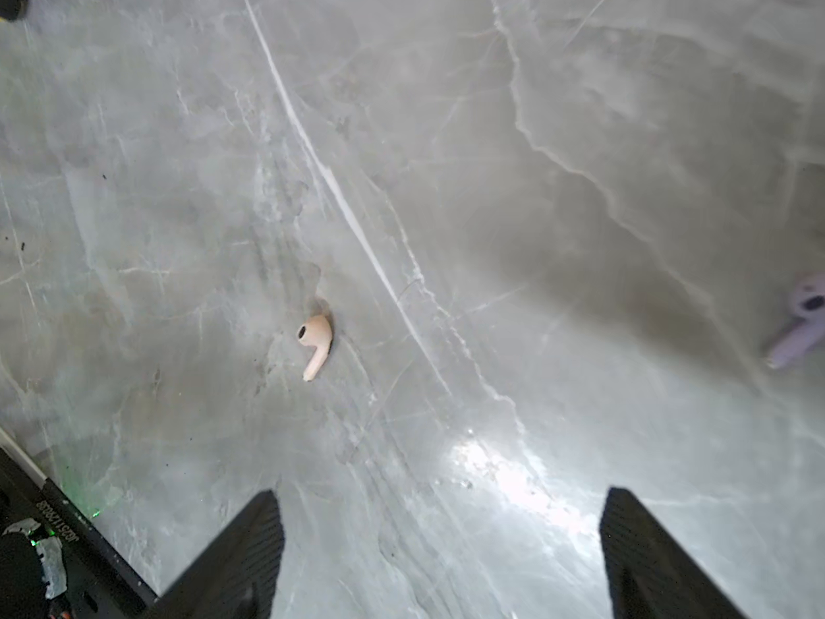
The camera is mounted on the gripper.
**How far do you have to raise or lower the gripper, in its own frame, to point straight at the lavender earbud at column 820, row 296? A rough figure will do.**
Up 2 cm

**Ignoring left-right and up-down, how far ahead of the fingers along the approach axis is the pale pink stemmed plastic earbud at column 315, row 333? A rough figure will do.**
11 cm

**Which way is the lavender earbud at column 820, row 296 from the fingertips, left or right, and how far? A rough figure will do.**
Right 12 cm

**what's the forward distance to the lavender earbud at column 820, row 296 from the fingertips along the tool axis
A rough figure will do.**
6 cm

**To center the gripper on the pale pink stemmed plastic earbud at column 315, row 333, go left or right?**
Left

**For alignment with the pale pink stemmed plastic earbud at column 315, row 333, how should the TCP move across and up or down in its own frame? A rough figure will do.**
Left 6 cm; down 4 cm

